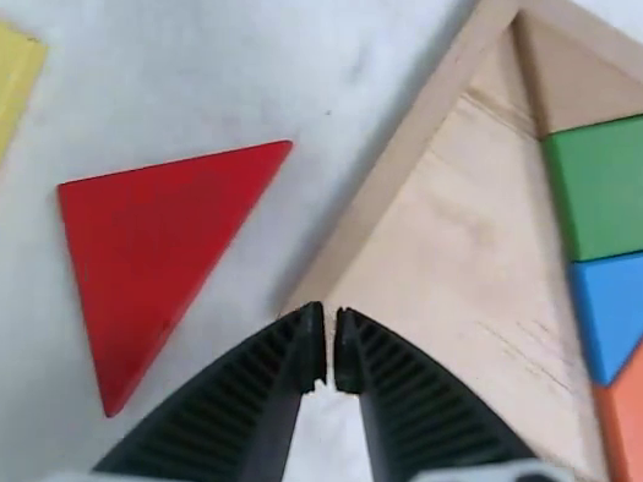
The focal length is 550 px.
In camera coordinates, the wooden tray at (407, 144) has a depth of 5.8 in.
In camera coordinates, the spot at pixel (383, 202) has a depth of 5.9 in.
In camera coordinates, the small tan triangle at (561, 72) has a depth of 5.6 in.
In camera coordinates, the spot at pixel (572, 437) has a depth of 5.7 in.
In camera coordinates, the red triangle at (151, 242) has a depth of 6.0 in.
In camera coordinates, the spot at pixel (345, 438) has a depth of 6.0 in.
